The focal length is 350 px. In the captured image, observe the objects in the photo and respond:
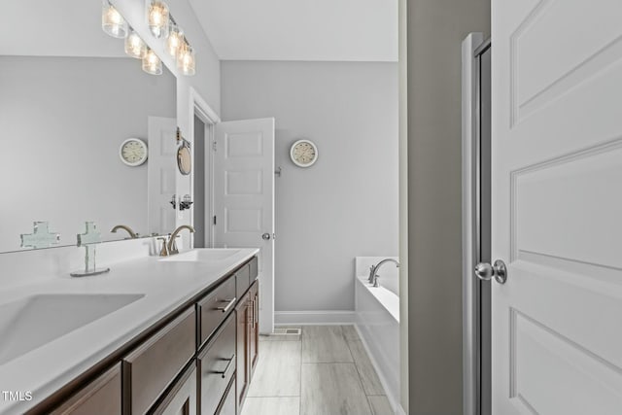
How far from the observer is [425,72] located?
5.74 feet

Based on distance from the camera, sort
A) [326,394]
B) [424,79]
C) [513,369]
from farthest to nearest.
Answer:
[326,394] → [424,79] → [513,369]

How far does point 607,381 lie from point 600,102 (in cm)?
55

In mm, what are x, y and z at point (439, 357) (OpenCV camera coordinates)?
(622, 723, 1710)

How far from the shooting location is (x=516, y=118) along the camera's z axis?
1043 millimetres

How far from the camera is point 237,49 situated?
11.4ft

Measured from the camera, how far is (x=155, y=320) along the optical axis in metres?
0.79

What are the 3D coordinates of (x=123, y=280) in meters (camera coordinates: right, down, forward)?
(-0.63, 0.24, 1.19)

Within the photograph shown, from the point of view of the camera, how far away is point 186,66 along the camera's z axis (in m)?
2.35

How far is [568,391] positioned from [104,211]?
169 centimetres

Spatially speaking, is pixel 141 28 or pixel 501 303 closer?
pixel 501 303

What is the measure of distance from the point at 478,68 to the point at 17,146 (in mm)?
1798

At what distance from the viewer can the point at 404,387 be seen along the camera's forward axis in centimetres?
176

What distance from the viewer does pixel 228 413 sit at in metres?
1.56

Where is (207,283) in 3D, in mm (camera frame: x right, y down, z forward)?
(-340, 249, 1161)

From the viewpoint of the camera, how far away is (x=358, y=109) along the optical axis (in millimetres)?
3732

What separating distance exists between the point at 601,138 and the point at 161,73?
2.15 m

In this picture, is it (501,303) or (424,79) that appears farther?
(424,79)

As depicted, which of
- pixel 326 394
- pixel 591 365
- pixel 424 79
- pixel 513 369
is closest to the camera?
pixel 591 365

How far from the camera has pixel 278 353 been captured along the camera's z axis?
112 inches

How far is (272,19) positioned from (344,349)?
9.28 ft

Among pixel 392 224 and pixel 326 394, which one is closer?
pixel 326 394

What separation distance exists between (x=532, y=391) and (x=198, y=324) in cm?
97
